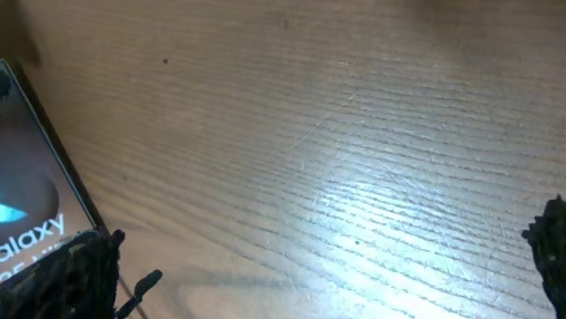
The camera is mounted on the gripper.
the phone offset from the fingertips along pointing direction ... 16.1 centimeters
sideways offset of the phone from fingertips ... 21.1 centimeters left
